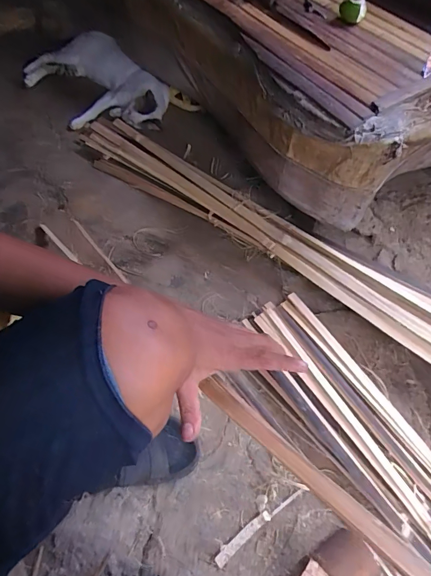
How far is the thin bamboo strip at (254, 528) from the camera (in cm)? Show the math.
Opposite edges: (217, 566), (300, 488)
Actual size ≈ 18.3 cm
Size in pixels = sqrt((300 - 217)^2 + (566 - 488)^2) = 114 px
Focal length ≈ 410 px
Depth = focal length * actual size / size in pixels = 410 * 18.3 / 114 = 65.8 cm
